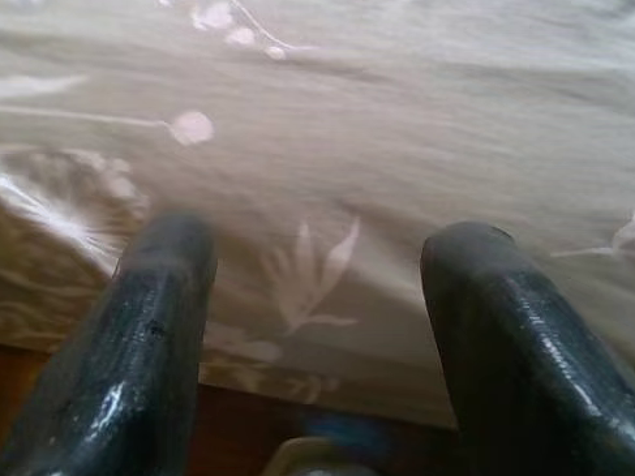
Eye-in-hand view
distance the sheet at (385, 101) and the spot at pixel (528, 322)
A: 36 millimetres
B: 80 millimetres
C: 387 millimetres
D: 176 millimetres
D
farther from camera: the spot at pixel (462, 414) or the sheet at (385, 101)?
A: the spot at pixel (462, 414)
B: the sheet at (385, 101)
B
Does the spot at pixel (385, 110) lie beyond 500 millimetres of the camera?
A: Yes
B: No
B
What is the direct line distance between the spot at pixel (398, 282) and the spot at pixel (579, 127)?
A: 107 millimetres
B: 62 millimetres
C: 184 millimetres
A
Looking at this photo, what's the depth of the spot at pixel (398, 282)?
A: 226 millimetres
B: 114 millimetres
A
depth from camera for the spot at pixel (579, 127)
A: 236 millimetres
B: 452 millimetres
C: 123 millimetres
A
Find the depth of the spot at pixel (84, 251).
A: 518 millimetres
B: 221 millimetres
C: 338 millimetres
B
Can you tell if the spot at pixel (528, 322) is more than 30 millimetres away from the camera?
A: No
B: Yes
B
